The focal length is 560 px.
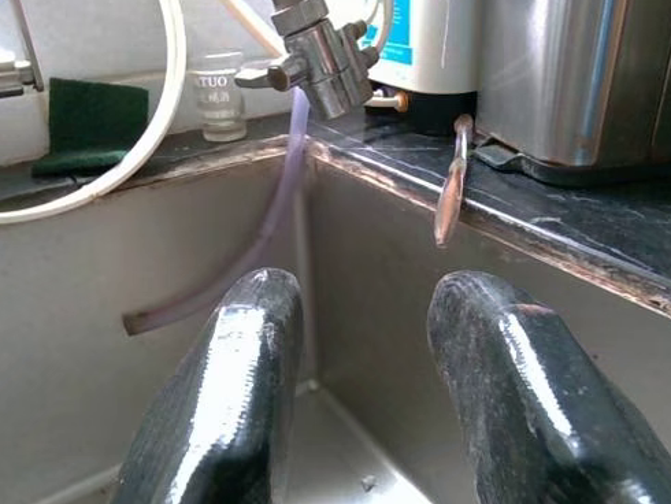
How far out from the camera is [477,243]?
280 mm

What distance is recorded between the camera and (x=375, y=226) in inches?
13.76

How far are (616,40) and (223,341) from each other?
0.902 feet

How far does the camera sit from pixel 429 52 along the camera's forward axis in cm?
36.3

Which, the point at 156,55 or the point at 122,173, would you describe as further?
the point at 156,55

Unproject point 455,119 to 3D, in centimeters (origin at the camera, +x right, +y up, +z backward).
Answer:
(8.3, 9.1, -37.9)

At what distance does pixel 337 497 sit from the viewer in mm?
399

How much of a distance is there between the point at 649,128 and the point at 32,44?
14.41 inches

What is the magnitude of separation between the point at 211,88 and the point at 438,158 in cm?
16.6

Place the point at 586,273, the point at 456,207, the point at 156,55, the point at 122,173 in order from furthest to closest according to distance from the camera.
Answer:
the point at 156,55 → the point at 122,173 → the point at 456,207 → the point at 586,273

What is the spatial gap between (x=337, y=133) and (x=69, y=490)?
326 mm

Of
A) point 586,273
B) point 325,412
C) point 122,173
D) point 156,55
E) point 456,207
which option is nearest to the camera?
point 586,273

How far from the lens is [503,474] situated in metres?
0.070

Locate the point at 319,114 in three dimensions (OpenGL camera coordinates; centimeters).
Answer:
(-0.8, 6.6, -26.3)

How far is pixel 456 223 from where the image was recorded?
288mm

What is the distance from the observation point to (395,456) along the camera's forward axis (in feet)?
1.368

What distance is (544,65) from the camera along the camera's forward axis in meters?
0.285

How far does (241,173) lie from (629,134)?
243 millimetres

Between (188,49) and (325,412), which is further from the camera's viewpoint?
(325,412)

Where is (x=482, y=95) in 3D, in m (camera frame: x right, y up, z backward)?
(0.094, 0.100, -0.349)

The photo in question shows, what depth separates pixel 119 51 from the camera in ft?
1.216

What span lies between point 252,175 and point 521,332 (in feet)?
1.116
